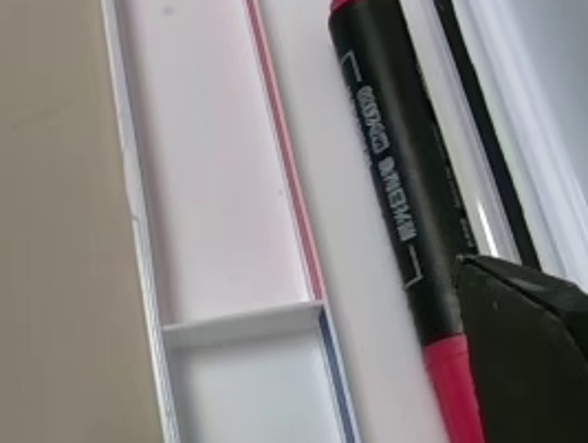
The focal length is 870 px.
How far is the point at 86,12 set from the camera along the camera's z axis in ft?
0.767

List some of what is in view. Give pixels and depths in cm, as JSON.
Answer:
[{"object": "marker pen", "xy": [412, 223], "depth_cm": 20.3}]

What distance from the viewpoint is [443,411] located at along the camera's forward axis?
0.191m

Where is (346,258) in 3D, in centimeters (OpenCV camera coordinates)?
(1.1, 0.9, 20.6)

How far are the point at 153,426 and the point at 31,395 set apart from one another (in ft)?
0.093

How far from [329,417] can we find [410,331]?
2.7cm

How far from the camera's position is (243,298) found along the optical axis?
0.200 metres

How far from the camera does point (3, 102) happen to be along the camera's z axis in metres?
0.220

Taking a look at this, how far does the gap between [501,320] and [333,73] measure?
0.405 ft

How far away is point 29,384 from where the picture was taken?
190 mm

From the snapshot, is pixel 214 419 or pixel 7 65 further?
pixel 7 65

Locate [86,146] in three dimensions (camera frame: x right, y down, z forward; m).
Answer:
(-0.053, -0.019, 0.217)

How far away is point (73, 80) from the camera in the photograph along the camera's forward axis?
0.225 metres

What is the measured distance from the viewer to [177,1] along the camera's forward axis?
23.1 cm

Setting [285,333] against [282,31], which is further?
[282,31]

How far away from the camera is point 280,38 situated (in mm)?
230

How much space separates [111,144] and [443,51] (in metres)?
0.086
